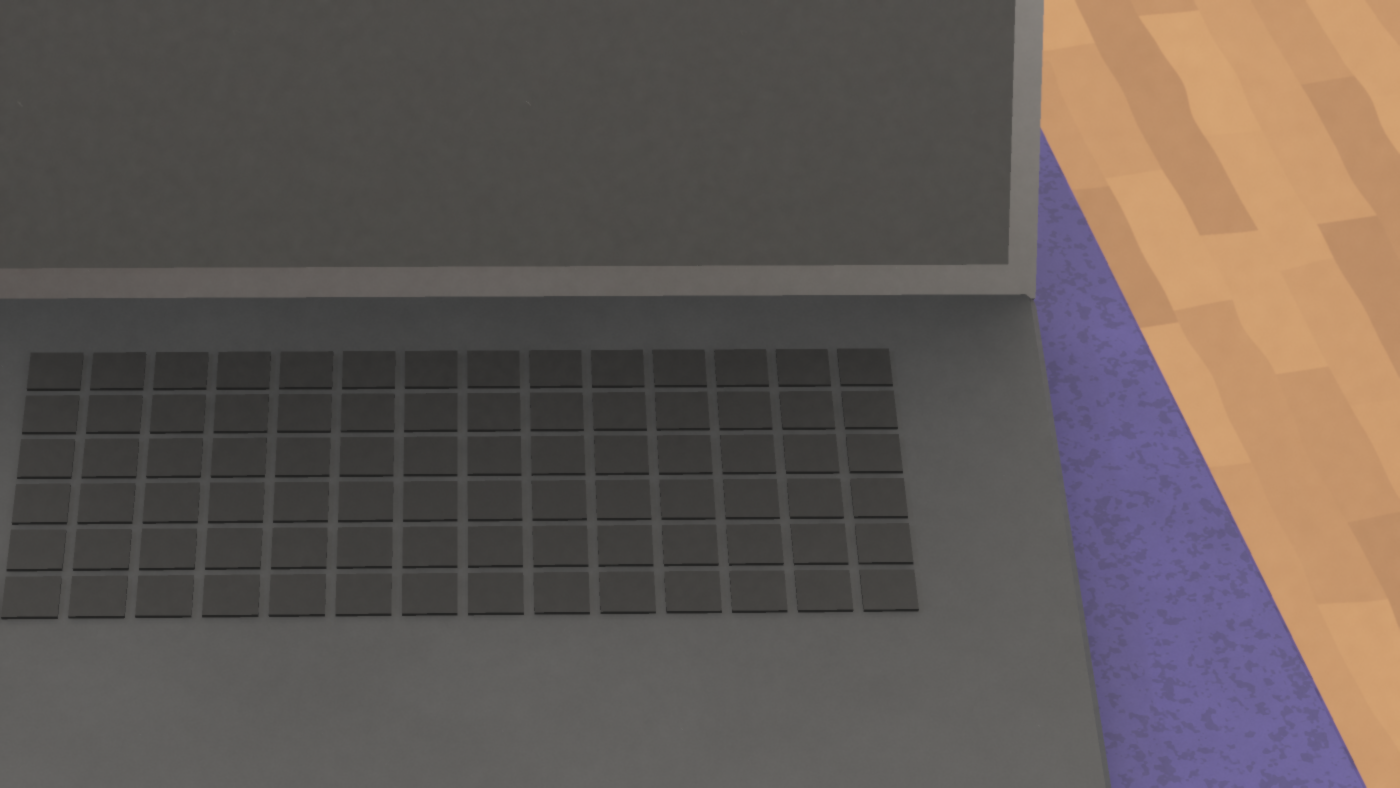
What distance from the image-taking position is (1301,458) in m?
2.514

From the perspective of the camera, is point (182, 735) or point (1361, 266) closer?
point (182, 735)

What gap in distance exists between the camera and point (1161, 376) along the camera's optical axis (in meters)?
1.262

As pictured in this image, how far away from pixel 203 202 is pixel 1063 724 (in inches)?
12.49

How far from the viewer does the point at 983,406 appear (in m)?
1.230

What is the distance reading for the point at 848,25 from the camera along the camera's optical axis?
124.4cm

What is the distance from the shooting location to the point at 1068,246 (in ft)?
4.278

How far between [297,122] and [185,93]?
0.035 metres

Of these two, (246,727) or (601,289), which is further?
(601,289)

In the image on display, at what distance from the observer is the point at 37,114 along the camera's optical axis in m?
1.237

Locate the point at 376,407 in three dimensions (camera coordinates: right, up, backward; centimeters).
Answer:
(-9.8, -0.4, -121.9)

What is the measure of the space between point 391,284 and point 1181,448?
0.819ft

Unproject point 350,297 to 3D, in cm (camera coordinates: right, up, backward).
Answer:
(-10.9, 3.0, -125.7)

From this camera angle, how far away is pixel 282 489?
1.193 m

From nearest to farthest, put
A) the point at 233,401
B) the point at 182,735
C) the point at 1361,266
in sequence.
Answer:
the point at 182,735
the point at 233,401
the point at 1361,266

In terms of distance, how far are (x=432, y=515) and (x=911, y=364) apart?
16.1 cm

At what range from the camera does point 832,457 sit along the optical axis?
121.0cm

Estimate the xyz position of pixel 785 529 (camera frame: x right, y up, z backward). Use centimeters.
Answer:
(2.5, -4.0, -118.9)

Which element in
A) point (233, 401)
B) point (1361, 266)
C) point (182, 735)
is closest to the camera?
point (182, 735)

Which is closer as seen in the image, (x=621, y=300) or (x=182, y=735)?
(x=182, y=735)

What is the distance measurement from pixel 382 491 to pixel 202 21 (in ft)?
0.521

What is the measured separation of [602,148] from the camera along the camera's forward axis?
1.249 meters

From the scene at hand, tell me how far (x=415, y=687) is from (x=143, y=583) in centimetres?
8.8
